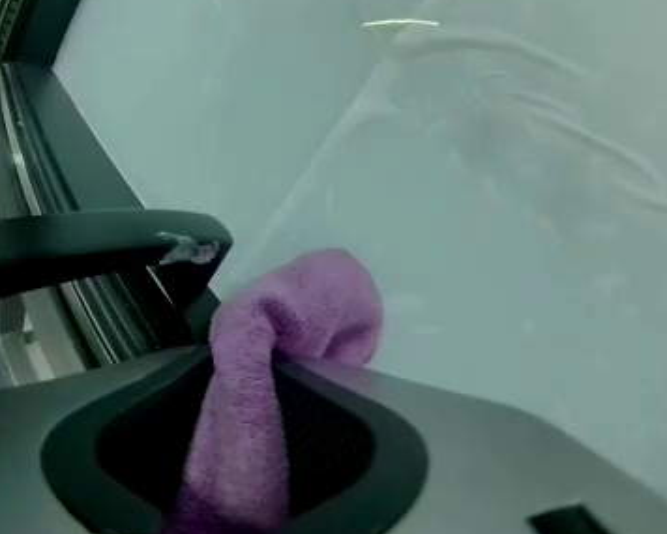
- farther object (the point at (317,68) | the purple cloth at (246,407)): the point at (317,68)
- depth at the point at (265,326): 104 mm
- the point at (405,77) range from camera: 116 mm
- farther target (the point at (504,141), the point at (237,148)): the point at (237,148)
- the point at (433,32) distance to camera: 107 mm
- the point at (265,326) → the purple cloth at (246,407) length: 29 mm
